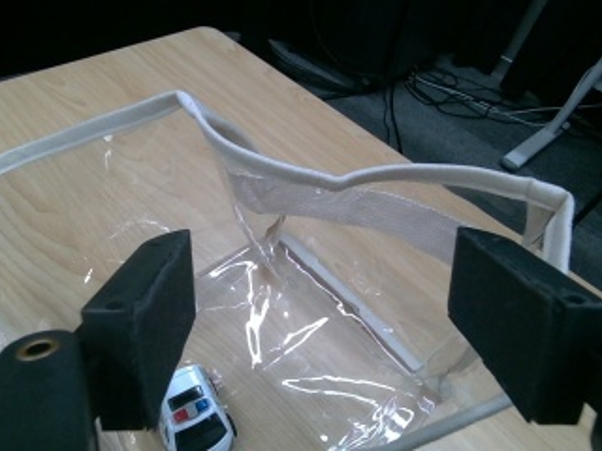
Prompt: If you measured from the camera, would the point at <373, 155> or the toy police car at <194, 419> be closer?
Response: The toy police car at <194, 419> is closer.

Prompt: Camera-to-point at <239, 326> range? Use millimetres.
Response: It's 320 millimetres away.

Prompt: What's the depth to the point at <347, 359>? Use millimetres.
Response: Maybe 317 millimetres.

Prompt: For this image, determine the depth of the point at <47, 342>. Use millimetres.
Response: About 62 millimetres.

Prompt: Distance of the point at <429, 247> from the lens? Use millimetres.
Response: I'd estimate 222 millimetres.

